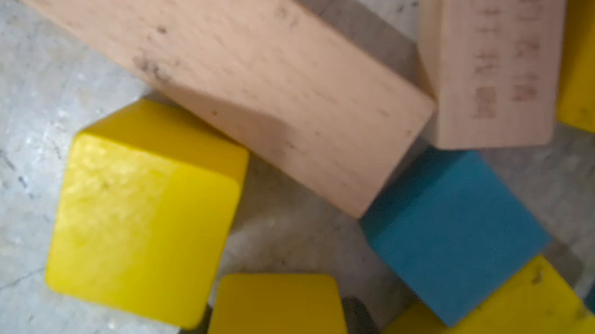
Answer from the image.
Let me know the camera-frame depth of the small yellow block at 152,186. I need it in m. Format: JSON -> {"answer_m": 0.064}
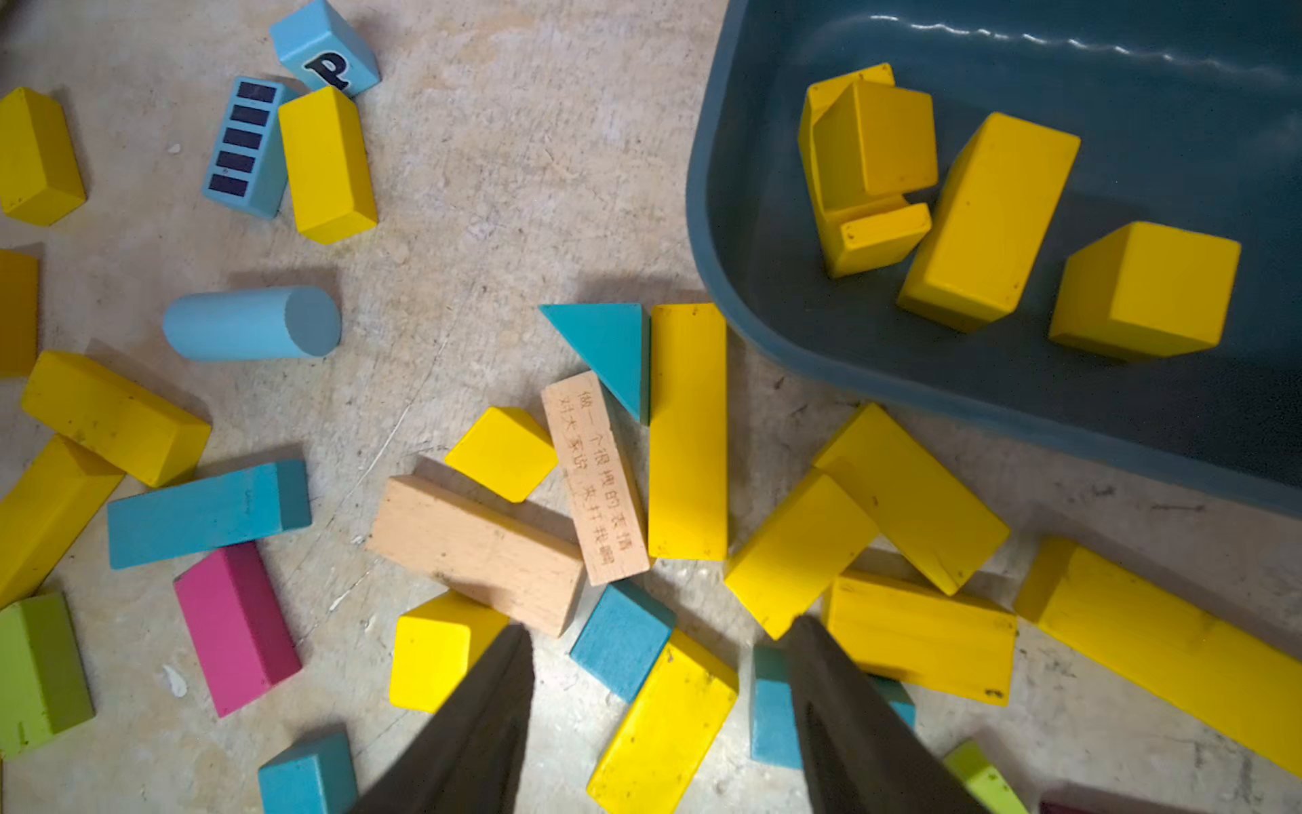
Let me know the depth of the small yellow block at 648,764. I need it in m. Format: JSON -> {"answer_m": 0.164}
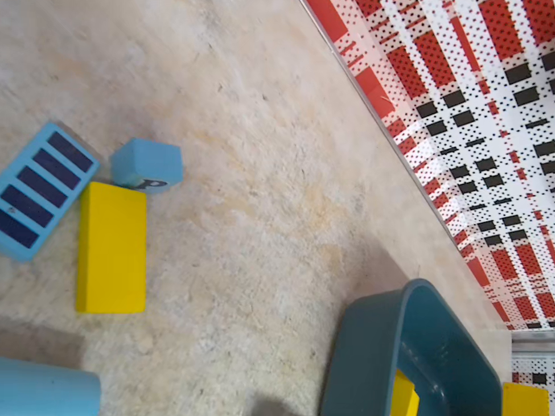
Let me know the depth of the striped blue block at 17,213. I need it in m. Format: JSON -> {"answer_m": 0.165}
